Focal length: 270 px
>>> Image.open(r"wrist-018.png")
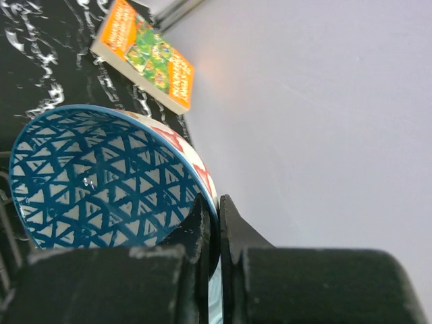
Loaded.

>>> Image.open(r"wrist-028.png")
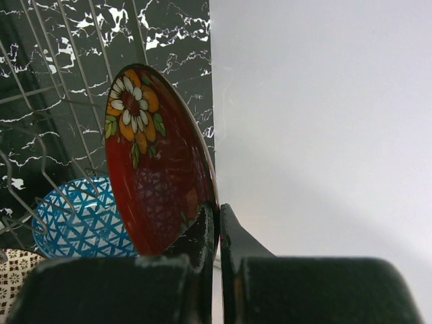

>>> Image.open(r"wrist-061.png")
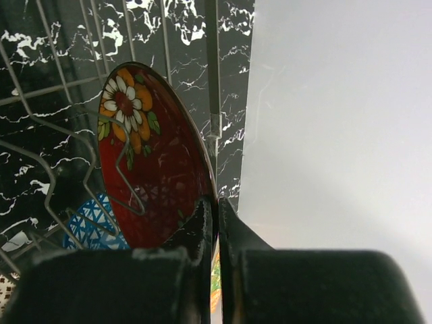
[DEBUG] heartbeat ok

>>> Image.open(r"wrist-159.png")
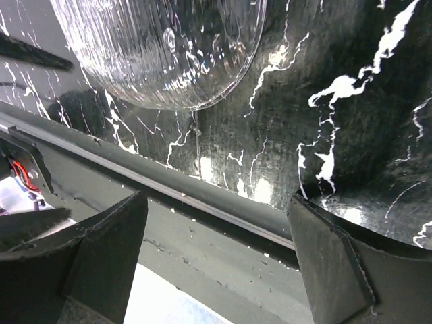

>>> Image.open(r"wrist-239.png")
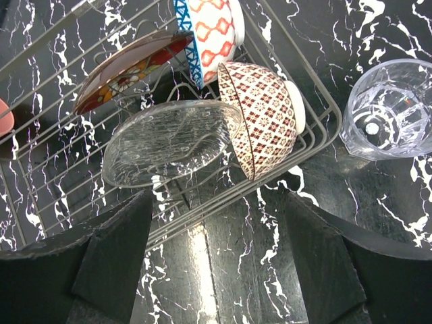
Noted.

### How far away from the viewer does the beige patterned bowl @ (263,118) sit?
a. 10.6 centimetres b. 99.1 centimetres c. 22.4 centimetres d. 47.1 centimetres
c

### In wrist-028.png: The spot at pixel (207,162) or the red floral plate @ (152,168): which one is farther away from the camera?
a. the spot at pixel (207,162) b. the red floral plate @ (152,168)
b

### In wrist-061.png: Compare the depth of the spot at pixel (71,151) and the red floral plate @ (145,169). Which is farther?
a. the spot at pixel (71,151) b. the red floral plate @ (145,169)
a

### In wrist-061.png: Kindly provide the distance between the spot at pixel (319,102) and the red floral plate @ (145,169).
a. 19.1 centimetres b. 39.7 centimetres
b

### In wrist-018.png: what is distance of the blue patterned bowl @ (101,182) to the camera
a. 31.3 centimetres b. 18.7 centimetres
b

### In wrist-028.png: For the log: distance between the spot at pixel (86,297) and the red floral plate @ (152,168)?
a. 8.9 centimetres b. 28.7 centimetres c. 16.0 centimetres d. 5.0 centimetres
c

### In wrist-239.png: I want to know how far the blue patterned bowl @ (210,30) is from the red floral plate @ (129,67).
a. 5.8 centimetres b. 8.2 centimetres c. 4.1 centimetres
b

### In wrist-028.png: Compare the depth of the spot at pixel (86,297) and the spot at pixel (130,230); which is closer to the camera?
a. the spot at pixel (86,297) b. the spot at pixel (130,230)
a

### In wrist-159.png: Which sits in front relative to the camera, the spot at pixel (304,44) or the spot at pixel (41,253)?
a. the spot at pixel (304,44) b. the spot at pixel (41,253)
b

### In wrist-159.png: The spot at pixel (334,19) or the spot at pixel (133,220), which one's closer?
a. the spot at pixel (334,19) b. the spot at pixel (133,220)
a

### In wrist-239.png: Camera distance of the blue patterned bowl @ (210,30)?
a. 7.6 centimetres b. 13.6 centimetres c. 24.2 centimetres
c

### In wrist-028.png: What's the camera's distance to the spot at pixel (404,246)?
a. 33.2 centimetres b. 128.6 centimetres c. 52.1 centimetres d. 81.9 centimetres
c

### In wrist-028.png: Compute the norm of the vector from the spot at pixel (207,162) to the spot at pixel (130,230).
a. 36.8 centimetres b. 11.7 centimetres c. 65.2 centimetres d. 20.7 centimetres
b

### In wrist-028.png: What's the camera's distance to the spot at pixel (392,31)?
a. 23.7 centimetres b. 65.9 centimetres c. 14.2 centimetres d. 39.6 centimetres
d

